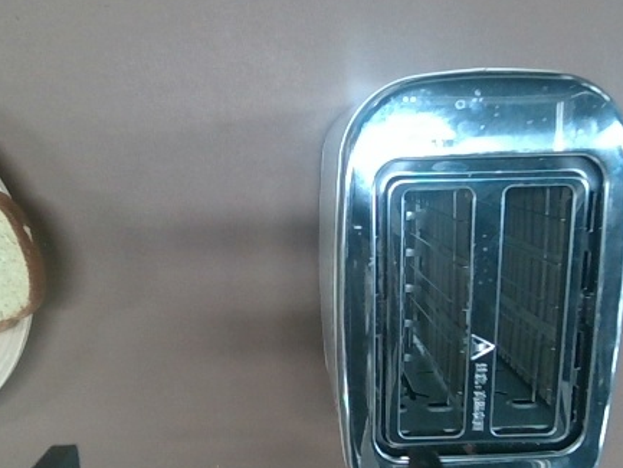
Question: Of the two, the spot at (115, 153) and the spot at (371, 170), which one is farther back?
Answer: That would be the spot at (115, 153).

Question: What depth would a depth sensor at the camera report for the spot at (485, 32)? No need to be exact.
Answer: Somewhere near 0.46 m.

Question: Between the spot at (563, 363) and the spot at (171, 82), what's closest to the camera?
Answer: The spot at (563, 363), it seems.

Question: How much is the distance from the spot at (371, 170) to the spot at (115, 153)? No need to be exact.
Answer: Approximately 0.26 m.

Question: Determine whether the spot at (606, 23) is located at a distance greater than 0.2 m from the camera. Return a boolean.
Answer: True

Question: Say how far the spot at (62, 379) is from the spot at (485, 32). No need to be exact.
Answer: approx 0.47 m

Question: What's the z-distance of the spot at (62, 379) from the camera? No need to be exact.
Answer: Depth: 0.48 m.

